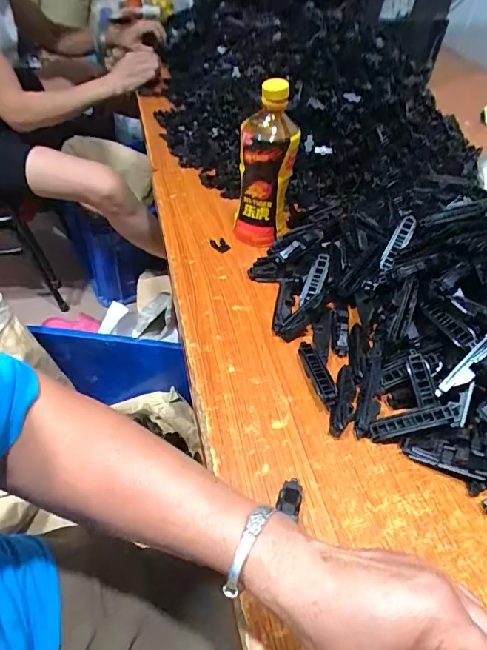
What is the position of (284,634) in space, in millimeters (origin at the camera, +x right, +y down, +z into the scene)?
(28, 214, 304)

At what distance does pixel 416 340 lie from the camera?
46.6 centimetres

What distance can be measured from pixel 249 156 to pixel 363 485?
0.385 meters

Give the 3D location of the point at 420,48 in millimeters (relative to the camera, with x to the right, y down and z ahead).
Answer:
(404, -630, 1002)

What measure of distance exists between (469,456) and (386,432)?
70 mm

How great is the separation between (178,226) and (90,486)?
17.35 inches

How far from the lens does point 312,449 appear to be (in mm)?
405

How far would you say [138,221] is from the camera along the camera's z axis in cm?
101.5

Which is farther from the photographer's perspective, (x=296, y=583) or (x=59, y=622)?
(x=59, y=622)

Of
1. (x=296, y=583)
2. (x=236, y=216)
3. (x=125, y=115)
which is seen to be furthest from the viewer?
(x=125, y=115)

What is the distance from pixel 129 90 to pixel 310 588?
3.668ft

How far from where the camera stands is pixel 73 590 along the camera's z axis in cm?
39.0

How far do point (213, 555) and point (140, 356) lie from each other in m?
0.679

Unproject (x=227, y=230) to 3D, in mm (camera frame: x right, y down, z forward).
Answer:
(-23, -134, 625)

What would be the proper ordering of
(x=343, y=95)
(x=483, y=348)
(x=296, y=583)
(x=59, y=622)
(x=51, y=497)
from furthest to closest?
(x=343, y=95) > (x=483, y=348) > (x=59, y=622) > (x=51, y=497) > (x=296, y=583)

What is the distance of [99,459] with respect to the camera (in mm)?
281

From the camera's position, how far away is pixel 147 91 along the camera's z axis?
41.37 inches

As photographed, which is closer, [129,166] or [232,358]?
[232,358]

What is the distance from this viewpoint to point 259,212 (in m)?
0.577

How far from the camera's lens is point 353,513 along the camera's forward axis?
1.205ft

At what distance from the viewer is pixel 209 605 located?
0.406 metres

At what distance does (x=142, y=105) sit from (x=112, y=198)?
267mm

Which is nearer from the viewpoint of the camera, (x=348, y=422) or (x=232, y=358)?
(x=348, y=422)
